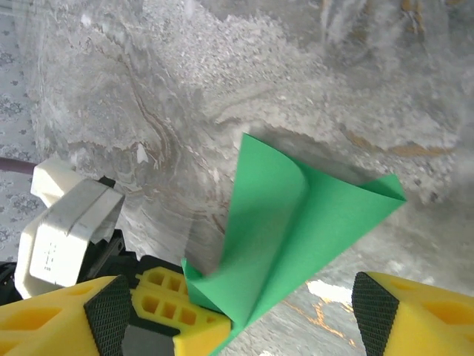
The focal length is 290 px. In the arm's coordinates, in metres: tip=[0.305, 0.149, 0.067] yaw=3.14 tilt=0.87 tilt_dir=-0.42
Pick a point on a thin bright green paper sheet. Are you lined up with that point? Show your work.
Thin bright green paper sheet: at (295, 216)
Going straight down, the gripper lands at: (325, 247)
Offset right in the picture ≈ -0.018 m
Offset up in the picture ≈ 0.011 m
Picture right, in the arm's axes = (cos(yaw), sin(yaw)) = (cos(3.14), sin(3.14)) = (-1.000, 0.002)
Picture up, in the arm's axes = (-sin(yaw), cos(yaw)) = (-0.002, -1.000)
Move = offset right × picture right + offset up × picture up = -0.018 × (-1.000, 0.002) + 0.011 × (-0.002, -1.000) = (0.018, -0.011) m
Goal = tip + move = (0.305, 0.149) + (0.018, -0.011) = (0.323, 0.138) m
Length of the move = √(0.018² + (-0.011)²) = 0.021 m
Lined up (within 0.02 m)? 0.021 ≥ 0.02, so no
